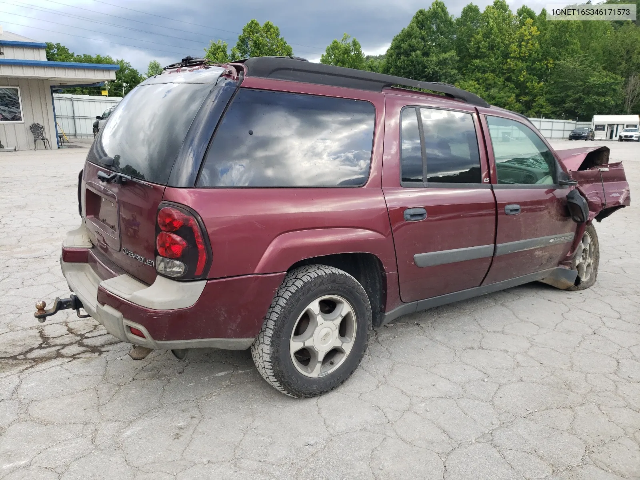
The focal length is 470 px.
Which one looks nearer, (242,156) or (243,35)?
(242,156)

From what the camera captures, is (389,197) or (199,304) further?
(389,197)

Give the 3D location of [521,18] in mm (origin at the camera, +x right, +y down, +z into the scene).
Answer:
(26143, -28796, 60969)

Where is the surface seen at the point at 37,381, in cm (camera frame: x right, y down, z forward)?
(-167, 83, 277)

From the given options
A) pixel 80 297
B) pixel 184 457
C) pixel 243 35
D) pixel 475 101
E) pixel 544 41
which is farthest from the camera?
pixel 544 41

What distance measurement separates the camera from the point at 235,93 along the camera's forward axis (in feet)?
7.62

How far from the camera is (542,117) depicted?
56.6m

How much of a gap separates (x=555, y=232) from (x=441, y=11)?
58267 mm

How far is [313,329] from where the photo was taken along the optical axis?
2576mm

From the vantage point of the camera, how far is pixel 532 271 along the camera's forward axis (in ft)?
12.8

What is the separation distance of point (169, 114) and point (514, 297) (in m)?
3.43

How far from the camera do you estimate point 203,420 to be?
2.43m

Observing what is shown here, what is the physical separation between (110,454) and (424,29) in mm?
59717

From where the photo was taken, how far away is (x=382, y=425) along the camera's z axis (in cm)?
243

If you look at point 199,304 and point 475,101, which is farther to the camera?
point 475,101

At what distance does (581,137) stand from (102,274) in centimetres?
5357

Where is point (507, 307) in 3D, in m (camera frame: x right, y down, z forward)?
(1.65, 0.59, 4.12)

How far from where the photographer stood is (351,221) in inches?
102

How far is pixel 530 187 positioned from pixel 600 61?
71351mm

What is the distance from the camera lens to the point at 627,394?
277 cm

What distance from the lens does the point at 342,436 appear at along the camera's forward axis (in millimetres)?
2340

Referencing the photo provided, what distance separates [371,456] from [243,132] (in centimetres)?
167

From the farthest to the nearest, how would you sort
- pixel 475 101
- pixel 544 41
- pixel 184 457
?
1. pixel 544 41
2. pixel 475 101
3. pixel 184 457
